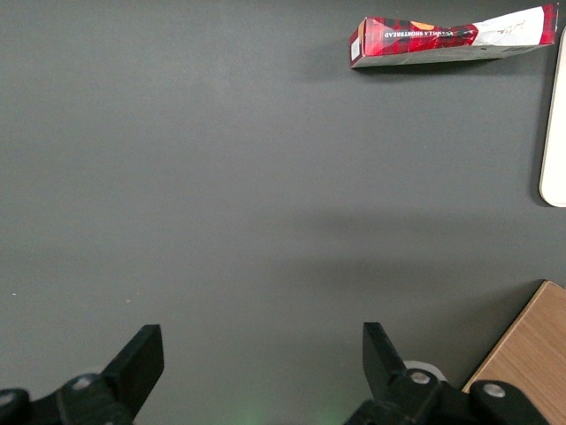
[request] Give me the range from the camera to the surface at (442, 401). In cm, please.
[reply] I'd estimate 9.7 cm.
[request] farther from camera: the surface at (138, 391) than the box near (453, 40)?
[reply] Nope.
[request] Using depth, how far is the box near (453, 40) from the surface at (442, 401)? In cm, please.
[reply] The distance is about 39.4 cm.
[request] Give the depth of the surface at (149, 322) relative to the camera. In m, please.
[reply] Its depth is about 0.598 m.
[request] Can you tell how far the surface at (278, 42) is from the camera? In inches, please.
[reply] 18.8 in from the camera.
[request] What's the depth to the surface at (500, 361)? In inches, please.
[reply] 21.7 in from the camera.
